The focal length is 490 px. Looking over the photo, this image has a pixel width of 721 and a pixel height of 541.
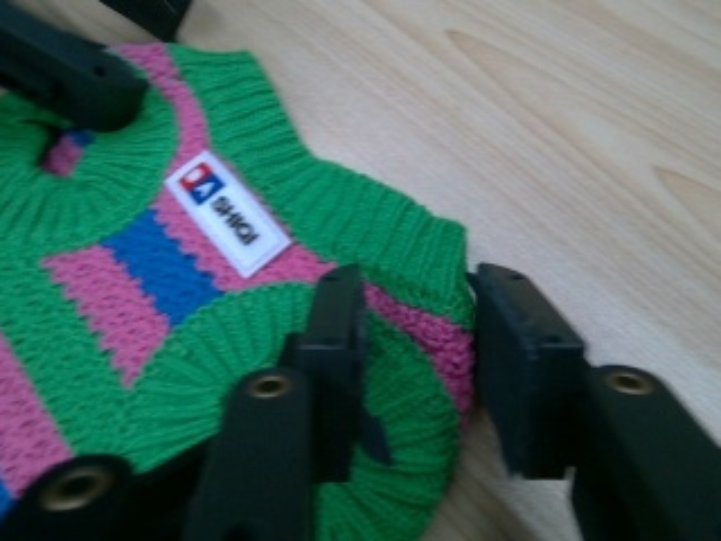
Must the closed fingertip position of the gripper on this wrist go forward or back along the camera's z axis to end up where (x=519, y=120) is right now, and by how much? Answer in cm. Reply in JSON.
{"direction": "forward", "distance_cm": 2.7}

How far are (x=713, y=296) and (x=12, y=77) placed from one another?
0.178 m

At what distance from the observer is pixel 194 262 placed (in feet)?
0.399

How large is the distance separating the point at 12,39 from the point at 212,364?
94mm

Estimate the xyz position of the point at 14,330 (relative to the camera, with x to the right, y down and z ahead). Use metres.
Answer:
(-0.082, 0.014, 0.119)

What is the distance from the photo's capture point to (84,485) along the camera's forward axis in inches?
2.24

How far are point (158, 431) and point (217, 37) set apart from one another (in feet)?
0.436

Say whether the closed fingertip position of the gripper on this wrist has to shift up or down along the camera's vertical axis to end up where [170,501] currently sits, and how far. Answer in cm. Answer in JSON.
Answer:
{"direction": "down", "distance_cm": 2.2}

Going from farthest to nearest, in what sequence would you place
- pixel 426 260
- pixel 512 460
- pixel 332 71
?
pixel 332 71, pixel 426 260, pixel 512 460

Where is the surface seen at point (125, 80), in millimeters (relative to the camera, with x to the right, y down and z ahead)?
(-62, -50, 131)

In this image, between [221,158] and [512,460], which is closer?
[512,460]

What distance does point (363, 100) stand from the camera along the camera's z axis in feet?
0.485

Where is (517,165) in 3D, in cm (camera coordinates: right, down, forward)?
(4.3, -2.9, 13.2)

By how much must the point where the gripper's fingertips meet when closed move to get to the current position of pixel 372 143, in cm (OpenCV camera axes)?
(-0.9, -4.3, 2.8)

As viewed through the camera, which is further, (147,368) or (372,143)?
(372,143)

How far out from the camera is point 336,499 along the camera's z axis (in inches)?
3.12

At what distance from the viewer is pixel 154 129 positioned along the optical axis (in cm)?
14.0

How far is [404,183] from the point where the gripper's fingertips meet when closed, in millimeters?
37

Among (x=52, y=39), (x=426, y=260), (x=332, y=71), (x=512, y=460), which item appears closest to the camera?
(x=512, y=460)

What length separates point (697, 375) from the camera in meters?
0.105

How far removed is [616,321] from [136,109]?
0.138 metres

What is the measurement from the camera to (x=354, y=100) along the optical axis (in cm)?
14.8

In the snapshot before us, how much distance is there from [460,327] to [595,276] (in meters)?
0.047

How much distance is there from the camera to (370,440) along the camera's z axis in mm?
82

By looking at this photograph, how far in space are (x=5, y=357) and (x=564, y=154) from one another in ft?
0.490

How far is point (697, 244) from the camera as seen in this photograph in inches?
4.63

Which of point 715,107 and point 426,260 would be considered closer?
point 426,260
